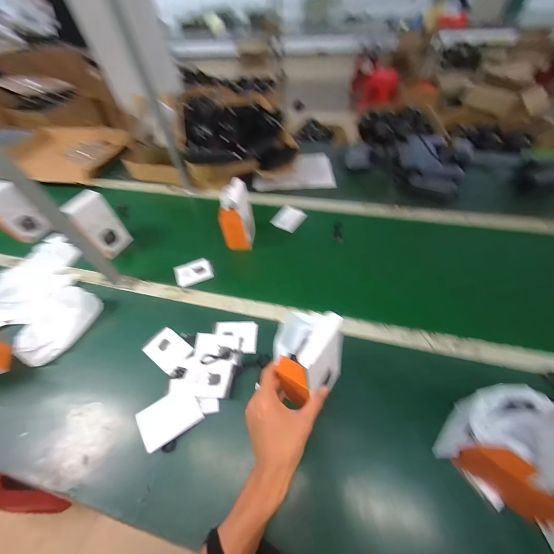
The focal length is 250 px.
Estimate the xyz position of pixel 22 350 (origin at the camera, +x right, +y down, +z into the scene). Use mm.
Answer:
(-563, 162, 542)

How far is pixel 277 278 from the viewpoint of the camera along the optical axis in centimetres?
84.4

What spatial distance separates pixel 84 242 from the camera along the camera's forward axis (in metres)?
0.588

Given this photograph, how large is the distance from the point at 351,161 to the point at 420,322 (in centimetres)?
61.7

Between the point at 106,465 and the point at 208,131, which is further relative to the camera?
the point at 208,131

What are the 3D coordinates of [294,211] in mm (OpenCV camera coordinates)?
(57, -219, 819)

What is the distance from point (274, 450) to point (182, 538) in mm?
242

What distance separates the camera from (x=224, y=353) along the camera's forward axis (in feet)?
1.759

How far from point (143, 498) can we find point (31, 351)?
411 mm

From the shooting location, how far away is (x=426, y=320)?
755mm

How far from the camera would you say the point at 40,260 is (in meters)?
0.696

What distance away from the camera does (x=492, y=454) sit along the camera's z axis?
323 mm

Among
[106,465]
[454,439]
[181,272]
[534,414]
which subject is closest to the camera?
[534,414]

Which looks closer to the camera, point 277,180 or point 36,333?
point 36,333

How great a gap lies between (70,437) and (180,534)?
0.860 ft

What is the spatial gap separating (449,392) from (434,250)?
35.7 centimetres

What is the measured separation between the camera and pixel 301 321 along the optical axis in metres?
0.399

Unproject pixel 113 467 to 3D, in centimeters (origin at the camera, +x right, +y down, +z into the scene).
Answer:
(-28.3, 33.0, 42.4)

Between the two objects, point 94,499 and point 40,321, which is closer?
point 94,499

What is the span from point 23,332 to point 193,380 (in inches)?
16.53

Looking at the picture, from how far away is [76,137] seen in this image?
1386 millimetres

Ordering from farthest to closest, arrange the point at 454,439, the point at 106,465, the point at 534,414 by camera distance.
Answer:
1. the point at 106,465
2. the point at 454,439
3. the point at 534,414

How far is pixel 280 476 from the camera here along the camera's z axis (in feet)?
1.024
